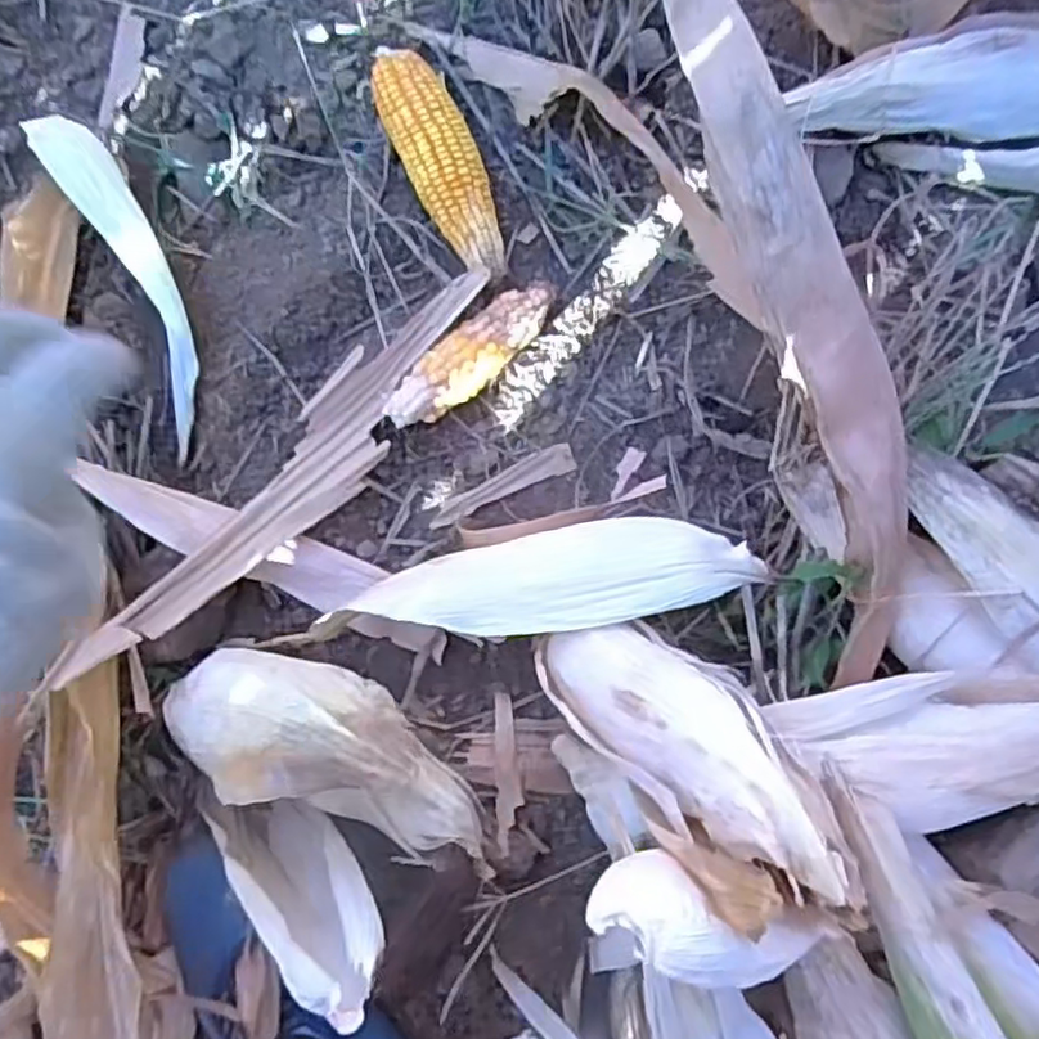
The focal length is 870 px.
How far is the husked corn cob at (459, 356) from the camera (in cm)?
49.9
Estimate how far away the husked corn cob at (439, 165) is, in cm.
50.9
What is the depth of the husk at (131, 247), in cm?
55.5
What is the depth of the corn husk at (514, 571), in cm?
47.1
